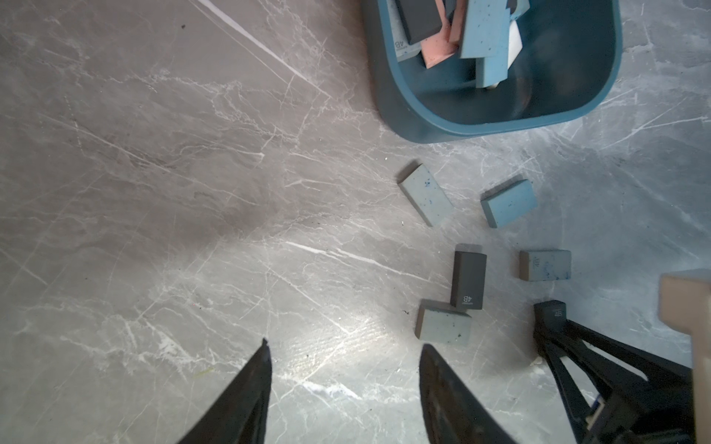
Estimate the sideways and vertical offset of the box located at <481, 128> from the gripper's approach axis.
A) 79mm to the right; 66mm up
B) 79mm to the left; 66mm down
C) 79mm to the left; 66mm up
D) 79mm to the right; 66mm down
A)
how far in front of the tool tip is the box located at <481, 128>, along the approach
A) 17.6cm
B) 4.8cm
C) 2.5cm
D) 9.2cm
D)
